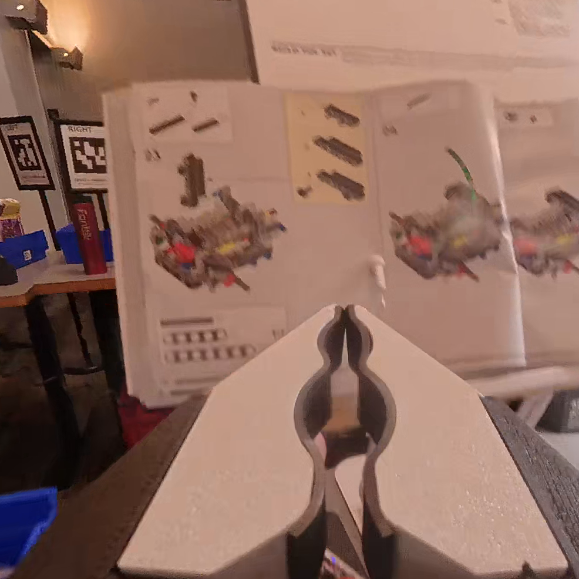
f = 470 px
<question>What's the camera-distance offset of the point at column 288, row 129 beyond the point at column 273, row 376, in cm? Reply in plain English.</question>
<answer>My estimate is 22.4cm.</answer>
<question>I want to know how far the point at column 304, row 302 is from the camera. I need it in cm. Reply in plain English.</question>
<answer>Depth: 30.2cm.</answer>
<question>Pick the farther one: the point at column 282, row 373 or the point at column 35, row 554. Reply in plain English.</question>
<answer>I'd go with the point at column 282, row 373.</answer>
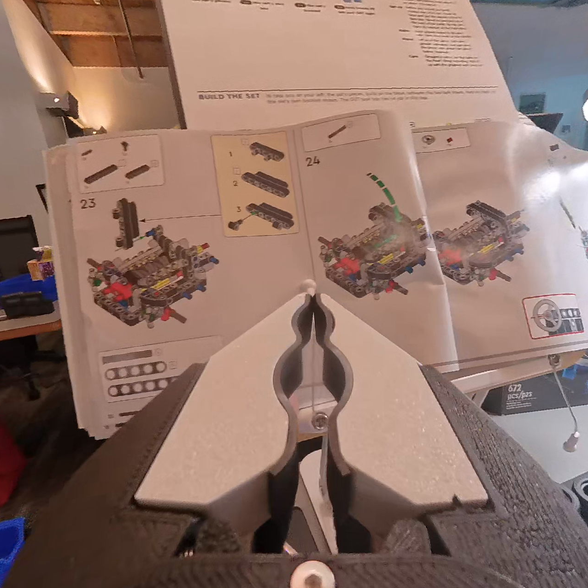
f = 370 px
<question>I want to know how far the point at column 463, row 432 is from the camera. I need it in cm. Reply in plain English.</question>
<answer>Depth: 7.3cm.</answer>
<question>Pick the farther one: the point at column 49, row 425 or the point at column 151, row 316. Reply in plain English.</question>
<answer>I'd go with the point at column 49, row 425.</answer>
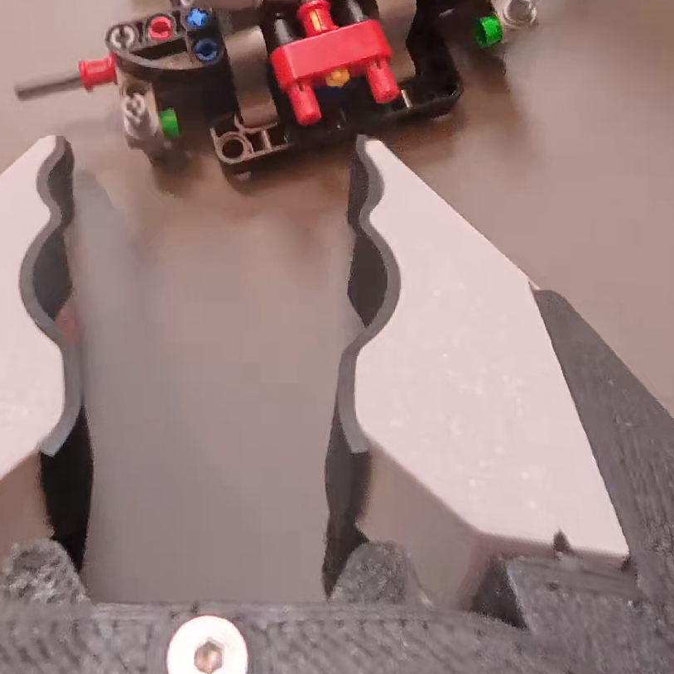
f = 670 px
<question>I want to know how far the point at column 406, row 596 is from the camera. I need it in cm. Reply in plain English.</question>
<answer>Depth: 6.6cm.</answer>
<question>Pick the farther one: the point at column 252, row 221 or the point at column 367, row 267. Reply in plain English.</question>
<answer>I'd go with the point at column 252, row 221.</answer>
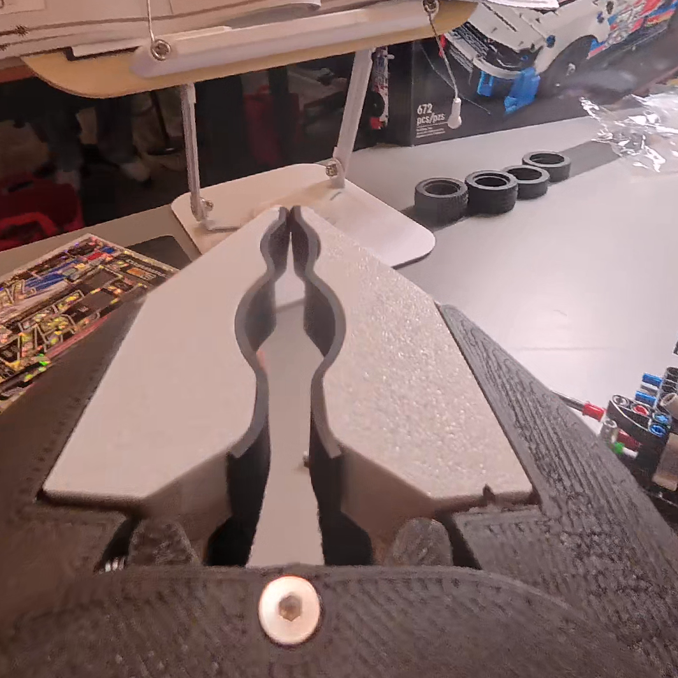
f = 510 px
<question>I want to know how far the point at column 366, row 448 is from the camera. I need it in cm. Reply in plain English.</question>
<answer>Depth: 7.4cm.</answer>
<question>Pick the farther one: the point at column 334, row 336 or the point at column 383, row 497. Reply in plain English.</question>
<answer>I'd go with the point at column 334, row 336.</answer>
